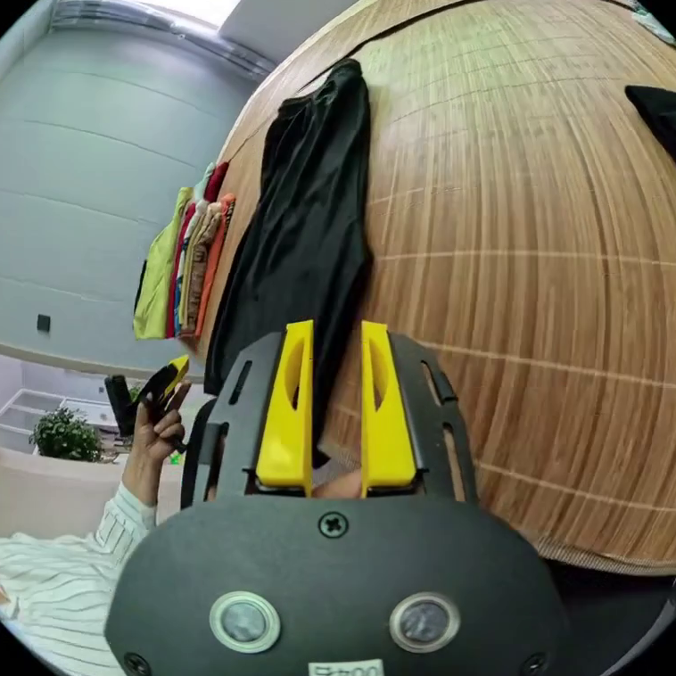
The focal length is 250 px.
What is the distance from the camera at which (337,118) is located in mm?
286

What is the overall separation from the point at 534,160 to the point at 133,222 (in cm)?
209.3

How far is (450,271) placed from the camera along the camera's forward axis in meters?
0.169

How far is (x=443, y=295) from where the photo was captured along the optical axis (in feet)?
0.559

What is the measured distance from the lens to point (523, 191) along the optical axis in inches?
5.16

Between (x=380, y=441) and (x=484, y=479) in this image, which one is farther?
(x=484, y=479)

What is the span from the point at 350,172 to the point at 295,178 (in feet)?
0.459

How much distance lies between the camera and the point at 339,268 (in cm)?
23.3

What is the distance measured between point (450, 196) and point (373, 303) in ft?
0.375

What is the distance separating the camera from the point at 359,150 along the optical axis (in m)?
0.256

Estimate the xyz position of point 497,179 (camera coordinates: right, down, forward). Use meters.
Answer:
(0.123, -0.123, 0.146)

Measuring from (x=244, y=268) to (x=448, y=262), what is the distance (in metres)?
0.348

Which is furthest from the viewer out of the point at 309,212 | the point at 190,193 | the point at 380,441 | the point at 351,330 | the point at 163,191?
the point at 163,191

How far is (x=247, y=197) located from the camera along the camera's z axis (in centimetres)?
53.7

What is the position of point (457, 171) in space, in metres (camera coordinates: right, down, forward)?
(0.102, -0.142, 0.171)

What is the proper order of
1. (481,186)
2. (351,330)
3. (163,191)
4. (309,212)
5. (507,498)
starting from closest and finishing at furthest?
(507,498) < (481,186) < (351,330) < (309,212) < (163,191)

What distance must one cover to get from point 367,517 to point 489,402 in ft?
0.414

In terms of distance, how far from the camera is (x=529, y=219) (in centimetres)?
12.9

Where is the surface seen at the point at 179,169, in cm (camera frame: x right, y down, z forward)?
(-121.9, -128.7, 142.4)

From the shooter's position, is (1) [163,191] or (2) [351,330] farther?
(1) [163,191]

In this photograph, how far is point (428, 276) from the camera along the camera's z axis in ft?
0.596

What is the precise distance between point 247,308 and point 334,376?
0.741 ft

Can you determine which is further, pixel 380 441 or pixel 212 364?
pixel 212 364
